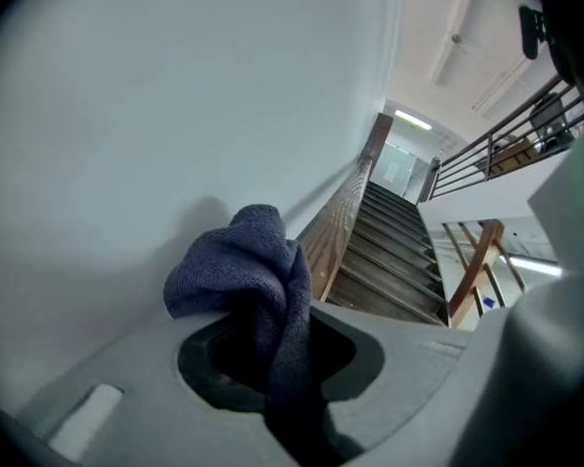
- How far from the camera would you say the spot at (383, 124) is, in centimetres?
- 98.8 centimetres
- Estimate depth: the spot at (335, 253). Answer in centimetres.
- 17.8 centimetres
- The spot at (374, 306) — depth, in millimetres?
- 944 millimetres
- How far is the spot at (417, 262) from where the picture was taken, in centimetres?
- 138.6 centimetres
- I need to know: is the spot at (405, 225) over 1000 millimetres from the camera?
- yes
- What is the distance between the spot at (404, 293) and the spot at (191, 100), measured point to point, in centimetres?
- 154.3 centimetres
